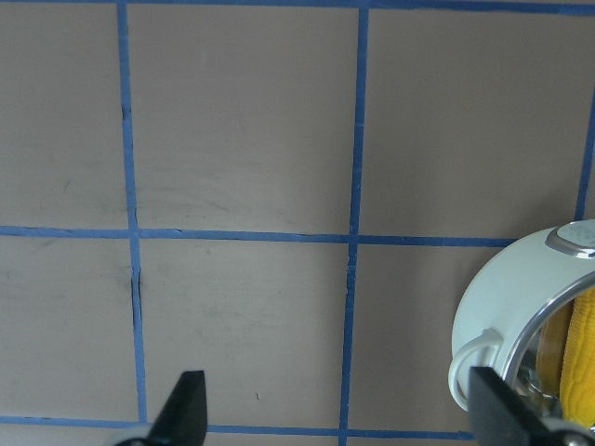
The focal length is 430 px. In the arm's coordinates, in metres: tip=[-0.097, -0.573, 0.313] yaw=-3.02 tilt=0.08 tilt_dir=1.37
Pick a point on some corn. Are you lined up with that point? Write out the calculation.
Corn: at (577, 385)
Going straight down, the gripper lands at: (318, 226)
Offset right in the image ≈ 0.246 m
Offset up in the image ≈ -0.141 m
Image right, in the arm's axes = (cos(yaw), sin(yaw)) = (cos(-3.02), sin(-3.02)) = (-0.993, -0.121)
Image up, in the arm's axes = (-sin(yaw), cos(yaw)) = (0.121, -0.993)
Move = offset right × image right + offset up × image up = 0.246 × (-0.993, -0.121) + (-0.141) × (0.121, -0.993) = (-0.261, 0.110) m
Goal = tip + move = (-0.097, -0.573) + (-0.261, 0.110) = (-0.358, -0.463) m
Distance to move = √((-0.261)² + 0.110²) = 0.283 m
Lined up (within 0.02 m)? 0.283 ≥ 0.02, so no
